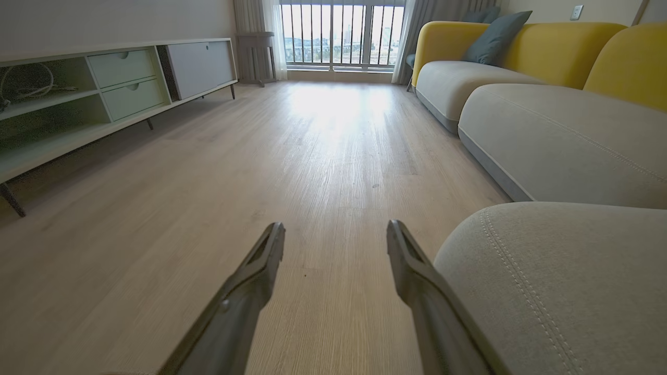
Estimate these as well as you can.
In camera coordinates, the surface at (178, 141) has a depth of 151 centimetres.
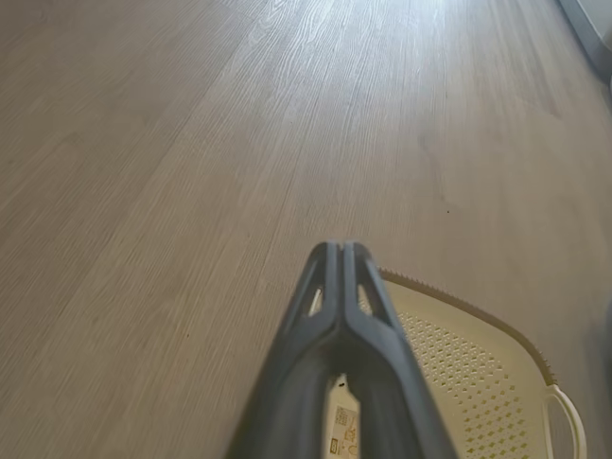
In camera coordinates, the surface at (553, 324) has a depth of 78 centimetres.
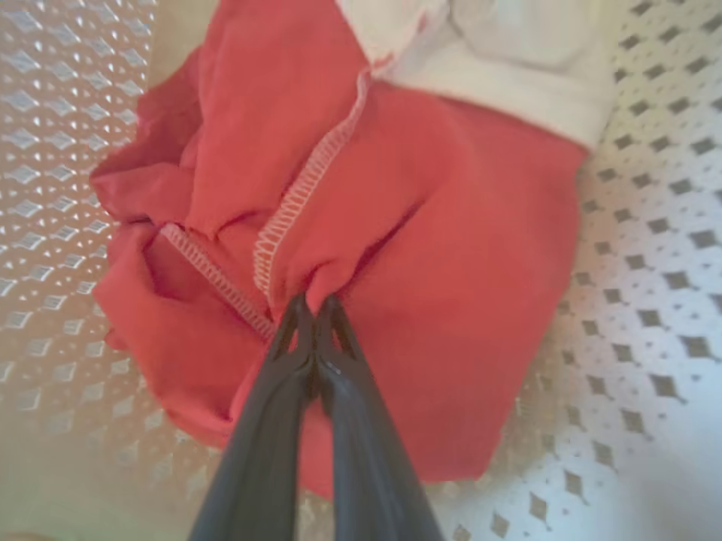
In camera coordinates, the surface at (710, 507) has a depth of 9 centimetres.
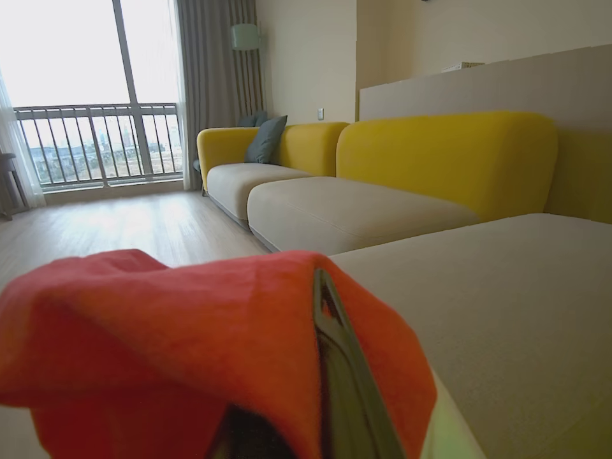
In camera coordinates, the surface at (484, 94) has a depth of 135 centimetres.
